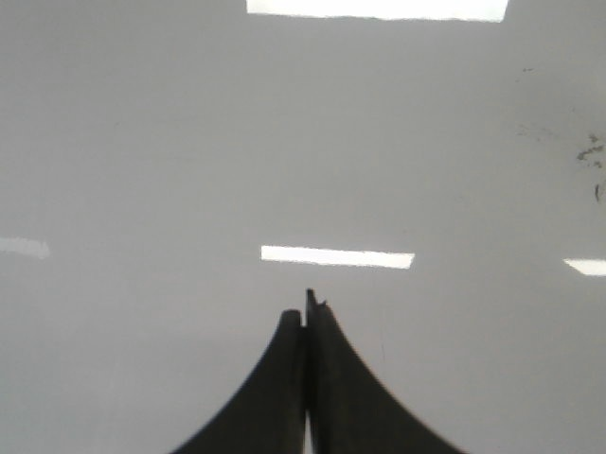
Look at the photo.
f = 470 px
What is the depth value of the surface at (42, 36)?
I'd estimate 39.9 cm.
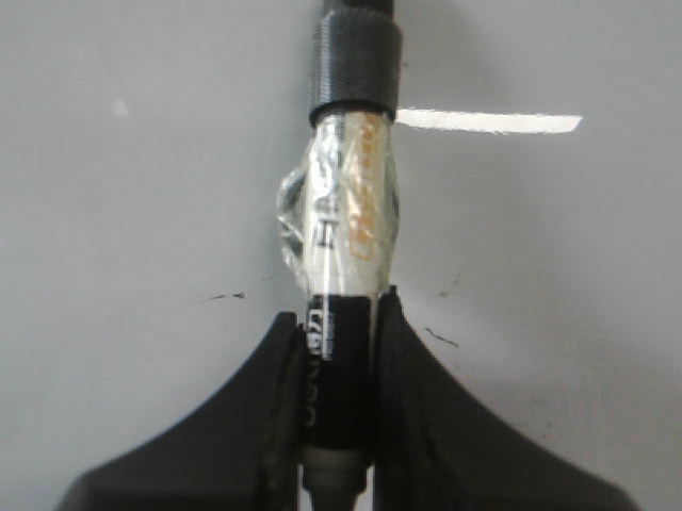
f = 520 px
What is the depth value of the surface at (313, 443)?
I'd estimate 10.3 cm.
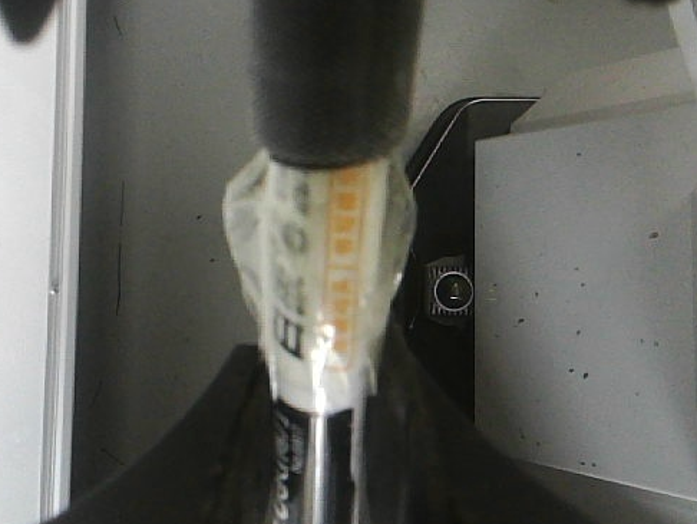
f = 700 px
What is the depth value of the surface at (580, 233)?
I'd estimate 65.7 cm.
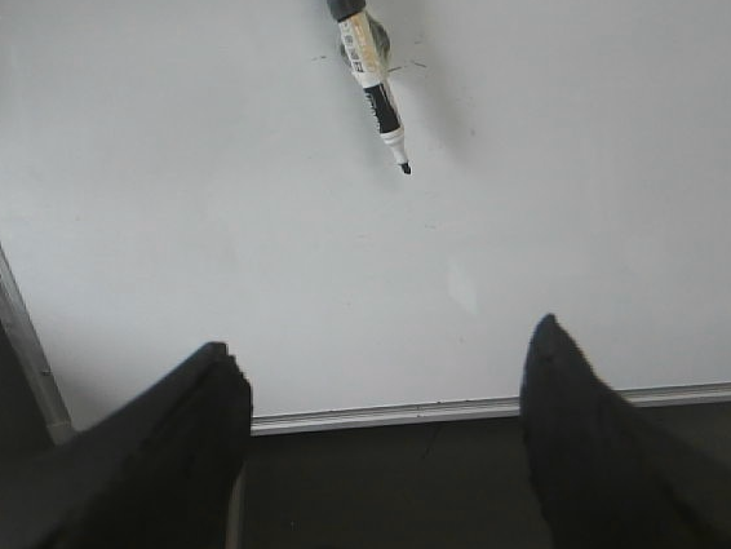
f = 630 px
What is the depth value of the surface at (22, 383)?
I'd estimate 49.8 cm.
